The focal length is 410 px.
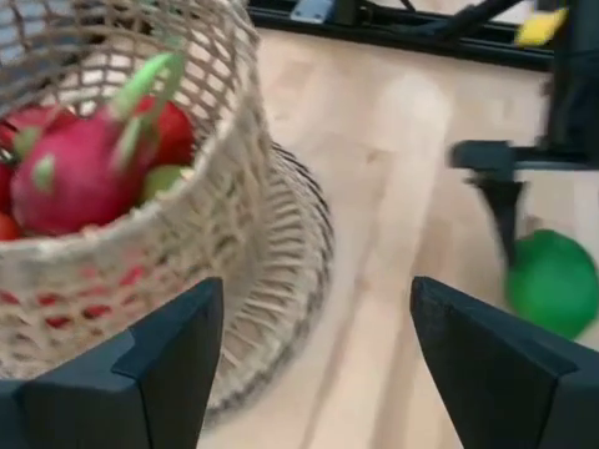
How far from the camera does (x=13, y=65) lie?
0.37 meters

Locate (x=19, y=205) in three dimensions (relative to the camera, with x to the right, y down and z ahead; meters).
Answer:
(-0.207, -0.014, 0.285)

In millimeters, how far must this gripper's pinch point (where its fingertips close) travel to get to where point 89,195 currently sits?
238

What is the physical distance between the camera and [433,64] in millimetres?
564

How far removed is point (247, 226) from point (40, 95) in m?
0.29

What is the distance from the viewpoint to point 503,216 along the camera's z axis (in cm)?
31.0

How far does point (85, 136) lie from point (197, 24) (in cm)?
13.7

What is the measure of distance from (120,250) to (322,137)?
337 mm

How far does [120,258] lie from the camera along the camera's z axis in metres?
0.20

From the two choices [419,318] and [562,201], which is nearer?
[419,318]

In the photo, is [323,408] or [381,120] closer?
[323,408]

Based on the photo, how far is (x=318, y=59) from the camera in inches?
22.80

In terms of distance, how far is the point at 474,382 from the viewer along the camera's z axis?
7.8 cm

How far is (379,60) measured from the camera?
1.881ft

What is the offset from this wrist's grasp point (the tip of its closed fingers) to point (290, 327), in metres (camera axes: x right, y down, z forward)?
(-0.013, 0.068, 0.237)

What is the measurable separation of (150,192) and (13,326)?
151 mm

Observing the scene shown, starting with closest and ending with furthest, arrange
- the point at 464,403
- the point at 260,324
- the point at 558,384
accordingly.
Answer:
the point at 558,384
the point at 464,403
the point at 260,324

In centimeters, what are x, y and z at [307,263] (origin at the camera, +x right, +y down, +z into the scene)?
(0.7, 3.7, 38.4)

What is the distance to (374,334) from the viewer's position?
13.77 inches

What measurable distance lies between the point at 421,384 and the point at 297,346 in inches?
4.05

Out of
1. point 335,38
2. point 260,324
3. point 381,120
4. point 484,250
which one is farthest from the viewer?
point 335,38

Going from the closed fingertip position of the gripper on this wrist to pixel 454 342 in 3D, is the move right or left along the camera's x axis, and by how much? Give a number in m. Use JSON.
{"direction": "right", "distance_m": 0.028}

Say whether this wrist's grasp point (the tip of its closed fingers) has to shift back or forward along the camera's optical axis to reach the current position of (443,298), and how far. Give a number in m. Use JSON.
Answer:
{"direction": "back", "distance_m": 0.019}

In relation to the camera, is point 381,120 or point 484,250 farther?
point 381,120

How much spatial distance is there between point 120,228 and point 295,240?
0.23 meters

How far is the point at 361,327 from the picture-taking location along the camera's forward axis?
1.160 ft

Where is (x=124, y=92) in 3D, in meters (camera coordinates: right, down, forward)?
(-0.126, -0.094, 0.283)
